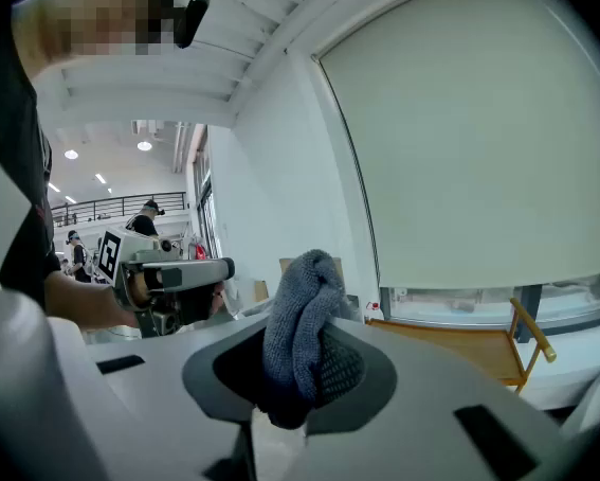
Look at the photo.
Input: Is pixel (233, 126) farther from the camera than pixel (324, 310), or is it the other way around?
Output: pixel (233, 126)
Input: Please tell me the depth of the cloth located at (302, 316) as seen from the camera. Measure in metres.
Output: 0.08
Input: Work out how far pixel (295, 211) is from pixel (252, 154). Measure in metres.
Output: 0.84
